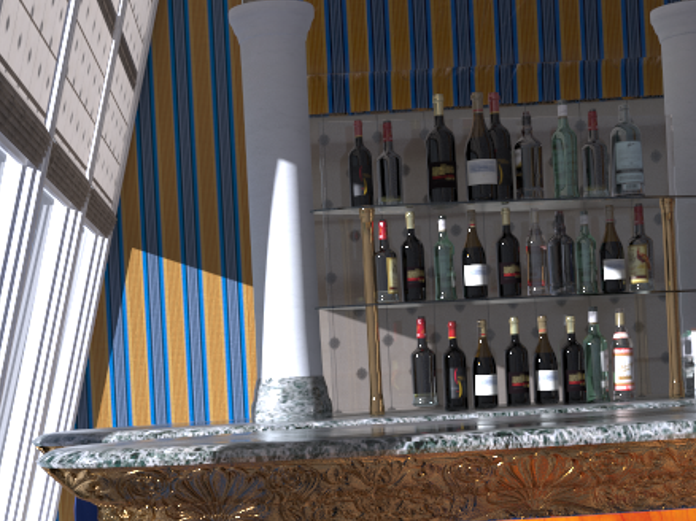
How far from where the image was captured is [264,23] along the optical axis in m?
3.86

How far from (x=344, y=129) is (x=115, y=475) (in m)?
1.66

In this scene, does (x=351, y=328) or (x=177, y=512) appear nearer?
(x=177, y=512)

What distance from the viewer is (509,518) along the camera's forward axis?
8.45ft

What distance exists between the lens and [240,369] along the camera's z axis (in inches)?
360

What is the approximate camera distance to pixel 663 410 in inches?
123

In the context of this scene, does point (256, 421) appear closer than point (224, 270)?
Yes

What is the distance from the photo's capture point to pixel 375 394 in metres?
3.78

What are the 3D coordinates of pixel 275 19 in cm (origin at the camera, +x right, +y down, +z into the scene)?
(-20, -64, 386)

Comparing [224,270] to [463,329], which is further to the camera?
[224,270]

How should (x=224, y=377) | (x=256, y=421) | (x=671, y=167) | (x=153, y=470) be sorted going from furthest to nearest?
(x=224, y=377) → (x=671, y=167) → (x=256, y=421) → (x=153, y=470)

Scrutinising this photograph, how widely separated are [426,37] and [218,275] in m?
2.03

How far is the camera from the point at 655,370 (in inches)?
162

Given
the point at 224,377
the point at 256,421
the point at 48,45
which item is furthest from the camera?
the point at 224,377

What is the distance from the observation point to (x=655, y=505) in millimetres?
2623

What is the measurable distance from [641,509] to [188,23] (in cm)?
717

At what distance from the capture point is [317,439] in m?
2.54

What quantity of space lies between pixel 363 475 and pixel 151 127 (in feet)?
22.9

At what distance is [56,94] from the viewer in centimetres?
619

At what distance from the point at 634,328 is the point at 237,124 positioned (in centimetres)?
550

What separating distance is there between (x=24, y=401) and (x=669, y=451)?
5484 millimetres

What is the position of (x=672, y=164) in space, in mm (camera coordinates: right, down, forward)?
(928, -270, 4195)

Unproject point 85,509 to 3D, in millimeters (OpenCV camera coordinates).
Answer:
(-701, 662, 3685)
